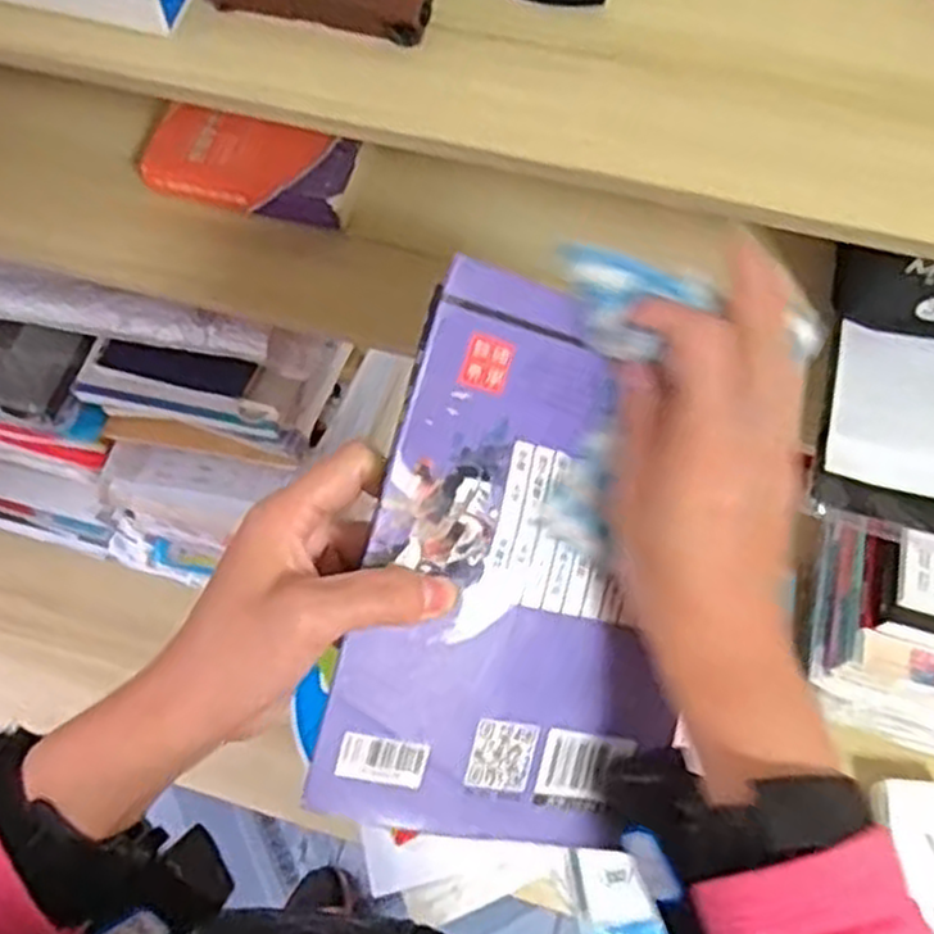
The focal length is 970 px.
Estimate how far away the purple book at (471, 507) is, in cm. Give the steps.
Edge pixels: (564, 294), (402, 830)
Actual size ~ 21.5 cm
Size in pixels = sqrt((564 - 402)**2 + (830 - 294)**2) = 560 px
Depth = focal length * actual size / size in pixels = 970 * 21.5 / 560 = 37.2 cm
